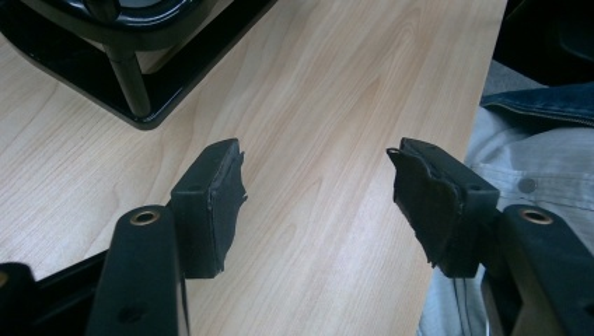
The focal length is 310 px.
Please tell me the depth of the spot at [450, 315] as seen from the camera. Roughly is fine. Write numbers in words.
thirty centimetres
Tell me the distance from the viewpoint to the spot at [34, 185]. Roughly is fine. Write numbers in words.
twenty-one centimetres
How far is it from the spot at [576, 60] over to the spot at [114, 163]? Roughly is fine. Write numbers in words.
fifty-seven centimetres
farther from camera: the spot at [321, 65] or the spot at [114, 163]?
the spot at [321, 65]
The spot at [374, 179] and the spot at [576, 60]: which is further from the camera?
the spot at [576, 60]
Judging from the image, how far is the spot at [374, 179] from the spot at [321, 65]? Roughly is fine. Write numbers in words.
fourteen centimetres
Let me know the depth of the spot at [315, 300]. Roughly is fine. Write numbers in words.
twenty-three centimetres
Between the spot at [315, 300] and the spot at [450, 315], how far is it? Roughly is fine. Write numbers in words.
sixteen centimetres
